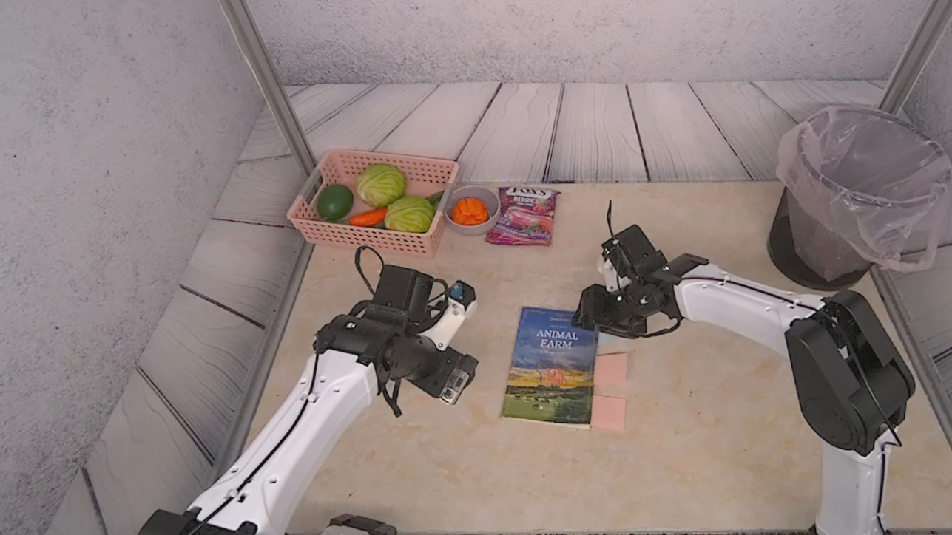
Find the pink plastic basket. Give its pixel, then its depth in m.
(424, 177), 1.215 m
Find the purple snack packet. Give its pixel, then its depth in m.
(523, 216), 1.148 m
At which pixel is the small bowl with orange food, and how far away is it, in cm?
(470, 209), 110.2 cm
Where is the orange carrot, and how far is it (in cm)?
(368, 217), 115.0 cm
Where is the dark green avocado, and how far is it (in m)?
(334, 200), 1.158 m
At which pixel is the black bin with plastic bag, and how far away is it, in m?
(865, 188), 1.022 m
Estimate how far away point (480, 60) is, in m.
1.047
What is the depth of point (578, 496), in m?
0.821
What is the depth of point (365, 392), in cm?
54.7
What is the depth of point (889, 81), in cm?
106.9
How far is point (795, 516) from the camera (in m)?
0.807
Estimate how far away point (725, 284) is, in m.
0.645
